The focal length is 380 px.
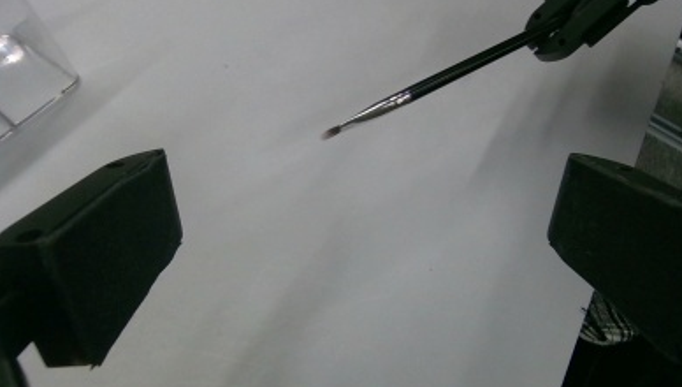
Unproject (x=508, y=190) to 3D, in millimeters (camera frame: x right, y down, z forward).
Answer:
(99, -2, 224)

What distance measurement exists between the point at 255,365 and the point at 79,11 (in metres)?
0.240

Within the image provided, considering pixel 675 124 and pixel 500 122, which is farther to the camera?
pixel 675 124

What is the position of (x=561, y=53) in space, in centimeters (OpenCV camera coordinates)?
(10.7, -6.8, 18.4)

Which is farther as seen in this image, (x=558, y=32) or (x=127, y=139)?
(x=127, y=139)

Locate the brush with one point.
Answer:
(410, 95)

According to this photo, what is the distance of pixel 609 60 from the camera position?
0.951ft

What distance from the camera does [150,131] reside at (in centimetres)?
21.1

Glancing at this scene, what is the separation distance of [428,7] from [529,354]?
0.240 metres

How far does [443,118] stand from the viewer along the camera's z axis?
0.241 m

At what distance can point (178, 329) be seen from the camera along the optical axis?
6.64 inches

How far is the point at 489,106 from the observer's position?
0.822 feet

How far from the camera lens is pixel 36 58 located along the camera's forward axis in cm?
20.0

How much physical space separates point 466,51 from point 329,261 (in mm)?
182

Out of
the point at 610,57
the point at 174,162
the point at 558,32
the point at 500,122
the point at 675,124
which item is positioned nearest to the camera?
the point at 558,32

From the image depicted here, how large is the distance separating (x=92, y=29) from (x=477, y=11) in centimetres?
26.6

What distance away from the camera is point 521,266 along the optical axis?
0.668 feet

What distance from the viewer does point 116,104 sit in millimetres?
215
